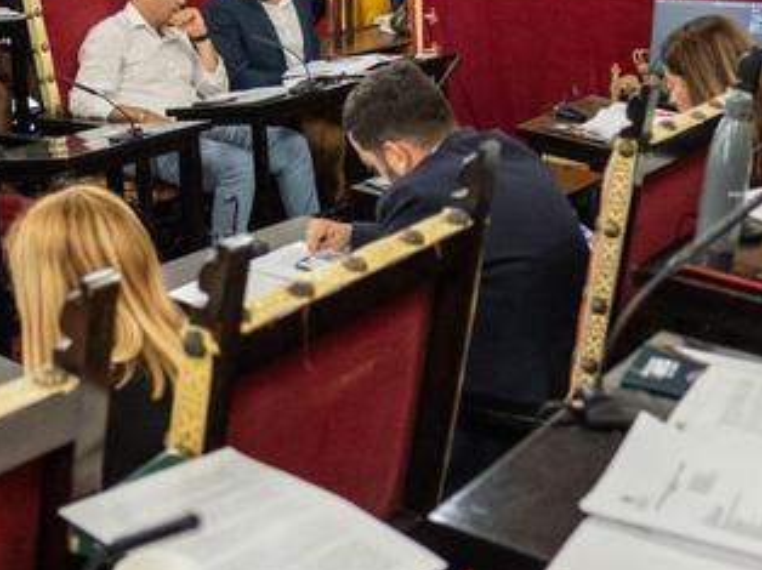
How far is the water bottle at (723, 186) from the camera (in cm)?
230.9
